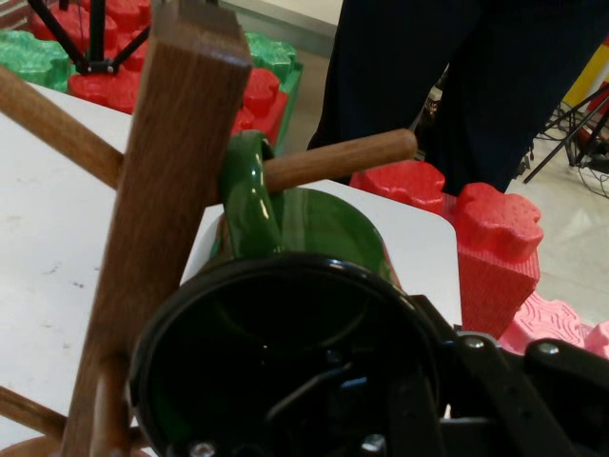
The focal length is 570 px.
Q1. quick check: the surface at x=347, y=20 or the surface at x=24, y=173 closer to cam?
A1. The surface at x=24, y=173.

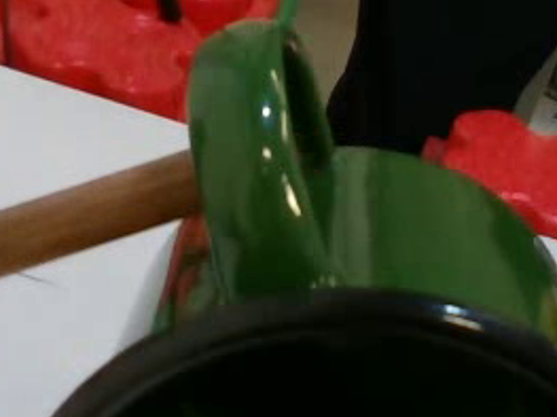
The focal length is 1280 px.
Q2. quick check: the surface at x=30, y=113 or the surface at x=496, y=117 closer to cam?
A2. The surface at x=30, y=113.

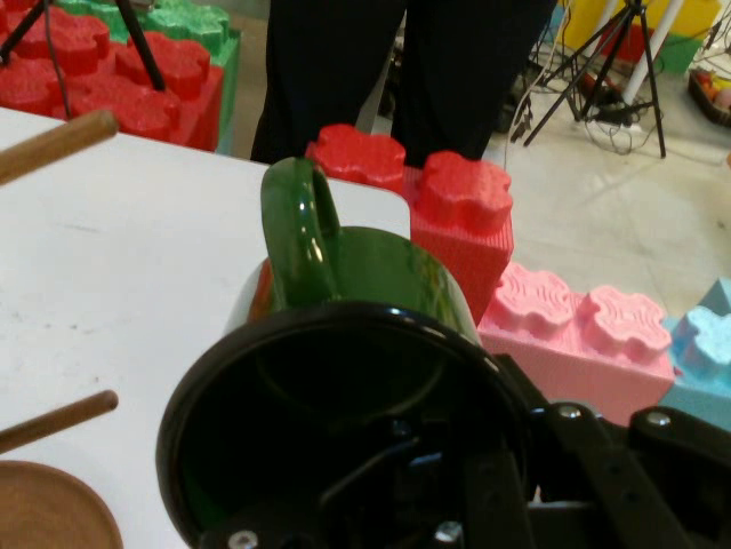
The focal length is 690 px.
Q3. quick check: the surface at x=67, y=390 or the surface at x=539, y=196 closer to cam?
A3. The surface at x=67, y=390.

